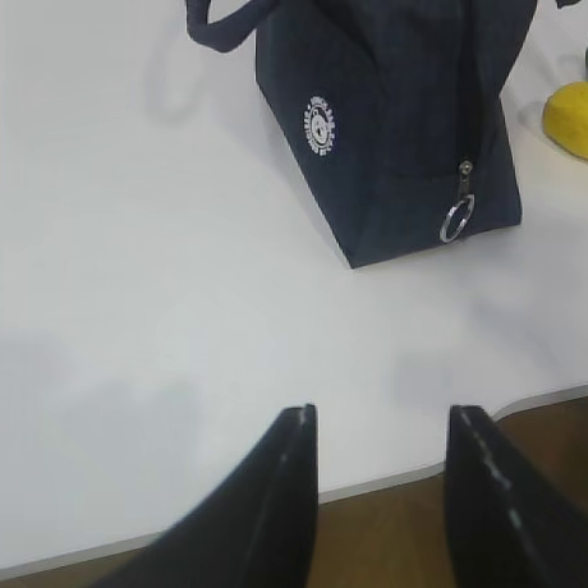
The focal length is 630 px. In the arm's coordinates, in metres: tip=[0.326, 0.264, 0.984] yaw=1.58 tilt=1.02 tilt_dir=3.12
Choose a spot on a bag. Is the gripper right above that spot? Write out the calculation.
Bag: at (380, 88)
Going straight down, the gripper lands: below the image
Gap right in the image ≈ 0.004 m
Gap up in the image ≈ 0.216 m
Image right, in the arm's axes = (cos(yaw), sin(yaw)) = (cos(1.58), sin(1.58)) = (-0.009, 1.000)
Image up, in the arm's axes = (-sin(yaw), cos(yaw)) = (-1.000, -0.009)
Move = gap right × image right + gap up × image up = 0.004 × (-0.009, 1.000) + 0.216 × (-1.000, -0.009) = (-0.216, 0.002) m
Target = tip + move = (0.326, 0.264) + (-0.216, 0.002) = (0.110, 0.266) m
Distance to move = √((-0.216)² + 0.002²) = 0.216 m
Lined up (within 0.02 m)? 0.216 ≥ 0.02, so no
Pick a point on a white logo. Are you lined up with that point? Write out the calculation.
White logo: at (321, 128)
Going straight down, the gripper lands: below the image
Gap right in the image ≈ -0.027 m
Gap up in the image ≈ 0.246 m
Image right, in the arm's axes = (cos(yaw), sin(yaw)) = (cos(1.58), sin(1.58)) = (-0.009, 1.000)
Image up, in the arm's axes = (-sin(yaw), cos(yaw)) = (-1.000, -0.009)
Move = gap right × image right + gap up × image up = -0.027 × (-0.009, 1.000) + 0.246 × (-1.000, -0.009) = (-0.246, -0.029) m
Target = tip + move = (0.326, 0.264) + (-0.246, -0.029) = (0.080, 0.235) m
Distance to move = √((-0.246)² + (-0.029)²) = 0.248 m
Lined up (within 0.02 m)? 0.248 ≥ 0.02, so no
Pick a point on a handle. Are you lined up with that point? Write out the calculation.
Handle: at (224, 35)
Going straight down, the gripper lands: below the image
Gap right in the image ≈ -0.078 m
Gap up in the image ≈ 0.259 m
Image right, in the arm's axes = (cos(yaw), sin(yaw)) = (cos(1.58), sin(1.58)) = (-0.009, 1.000)
Image up, in the arm's axes = (-sin(yaw), cos(yaw)) = (-1.000, -0.009)
Move = gap right × image right + gap up × image up = -0.078 × (-0.009, 1.000) + 0.259 × (-1.000, -0.009) = (-0.258, -0.080) m
Target = tip + move = (0.326, 0.264) + (-0.258, -0.080) = (0.068, 0.184) m
Distance to move = √((-0.258)² + (-0.080)²) = 0.270 m
Lined up (within 0.02 m)? 0.270 ≥ 0.02, so no
